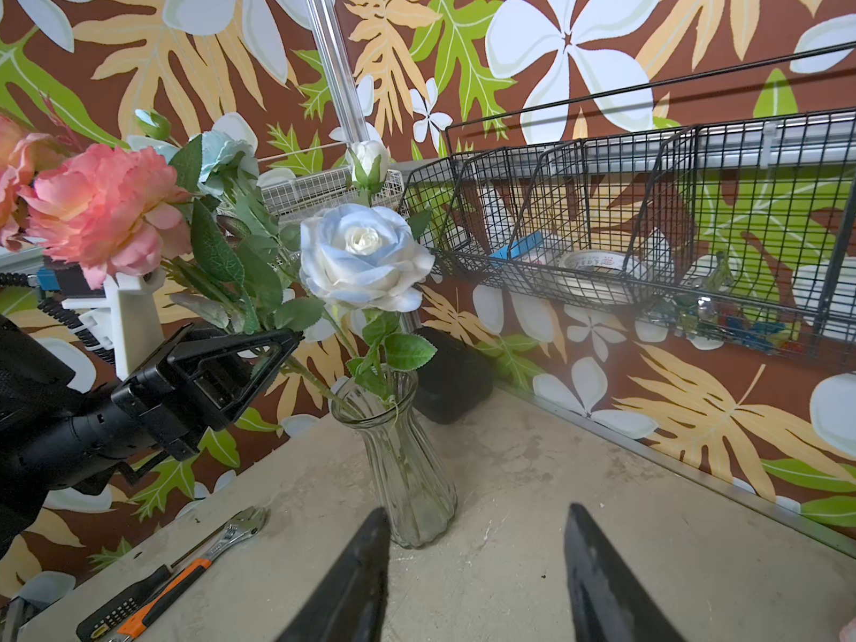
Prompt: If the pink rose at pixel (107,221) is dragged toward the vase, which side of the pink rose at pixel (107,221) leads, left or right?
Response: right

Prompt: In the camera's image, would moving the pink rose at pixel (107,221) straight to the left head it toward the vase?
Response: no

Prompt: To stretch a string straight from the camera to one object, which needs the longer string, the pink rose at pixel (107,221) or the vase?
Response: the vase

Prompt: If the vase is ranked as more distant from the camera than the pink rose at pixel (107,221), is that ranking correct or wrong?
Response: correct

